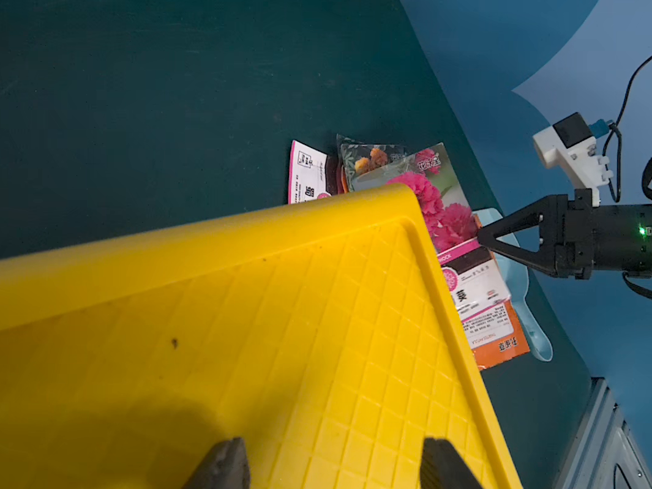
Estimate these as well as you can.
**How far is the drawer box at (136,357) from the end of the gripper fingers?**
about 0.048m

